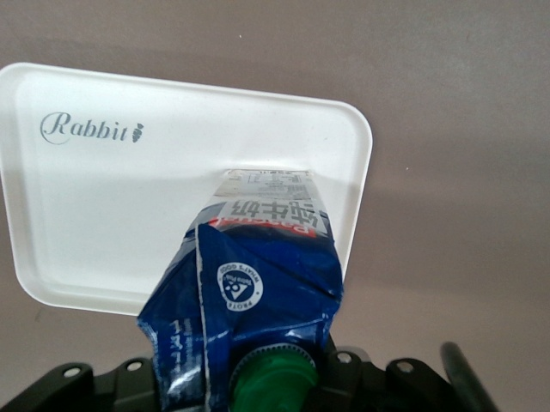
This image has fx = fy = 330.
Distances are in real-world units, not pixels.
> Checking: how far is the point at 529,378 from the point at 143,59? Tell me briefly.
About 19.5 inches.
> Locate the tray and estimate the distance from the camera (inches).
103,215, 11.8 inches
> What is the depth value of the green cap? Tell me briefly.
That's 3.7 inches.
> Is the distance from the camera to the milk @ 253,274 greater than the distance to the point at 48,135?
no
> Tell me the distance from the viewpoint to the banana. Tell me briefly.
There isn't a banana in this view.
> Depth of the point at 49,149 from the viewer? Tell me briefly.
11.0 inches.
